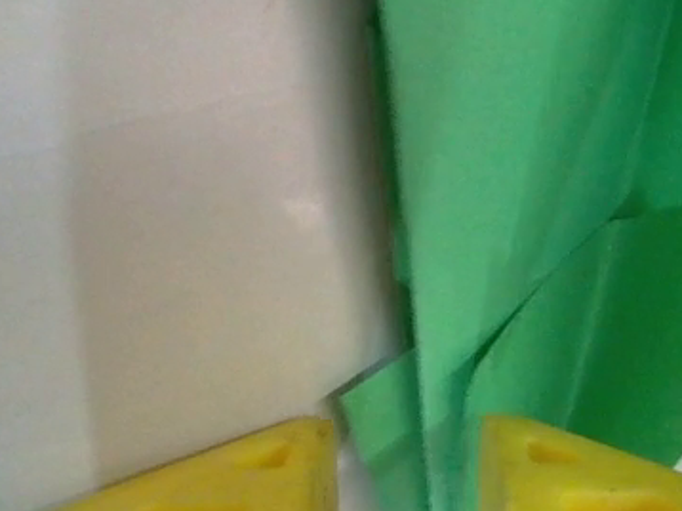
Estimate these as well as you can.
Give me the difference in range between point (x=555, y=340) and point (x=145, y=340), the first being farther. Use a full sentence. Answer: Relative to point (x=145, y=340), point (x=555, y=340) is further back by 3.0 cm.
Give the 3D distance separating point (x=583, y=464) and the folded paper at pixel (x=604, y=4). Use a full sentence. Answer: A string stretched from point (x=583, y=464) to the folded paper at pixel (x=604, y=4) would measure 5.6 cm.
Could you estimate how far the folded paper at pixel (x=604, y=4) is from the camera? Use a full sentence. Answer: Seen from the camera, the folded paper at pixel (x=604, y=4) lies at a depth of 9.1 cm.
